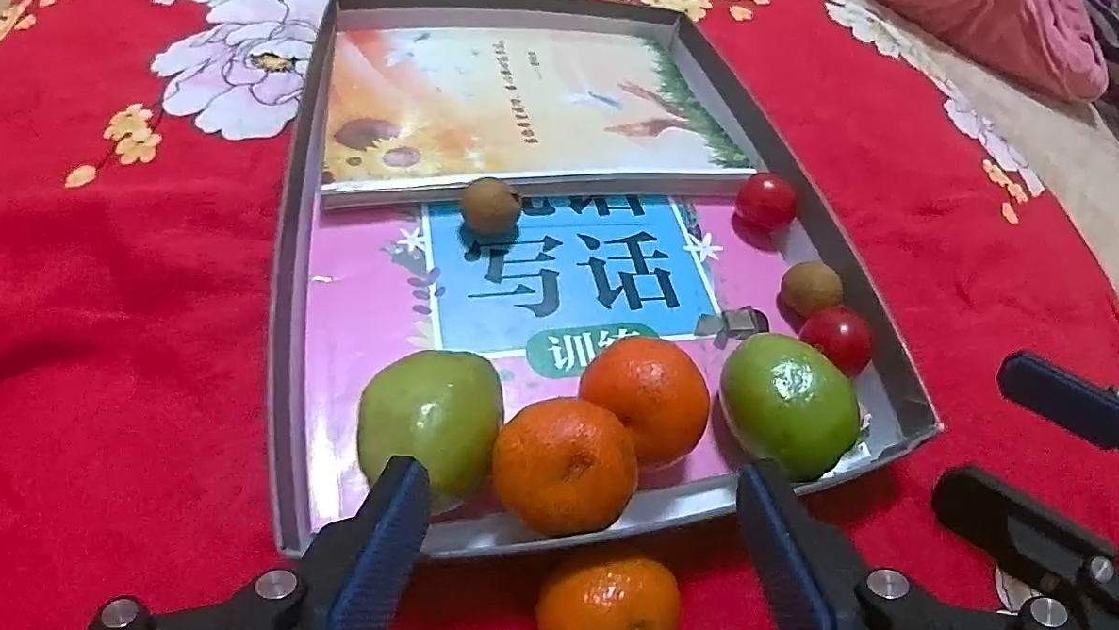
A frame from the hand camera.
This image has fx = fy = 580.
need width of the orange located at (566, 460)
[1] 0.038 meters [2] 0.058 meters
1
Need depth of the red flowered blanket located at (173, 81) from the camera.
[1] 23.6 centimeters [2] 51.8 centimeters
1
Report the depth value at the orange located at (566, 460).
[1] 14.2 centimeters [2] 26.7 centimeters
1
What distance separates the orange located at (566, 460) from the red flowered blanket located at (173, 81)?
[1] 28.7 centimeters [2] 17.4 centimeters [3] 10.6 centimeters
1
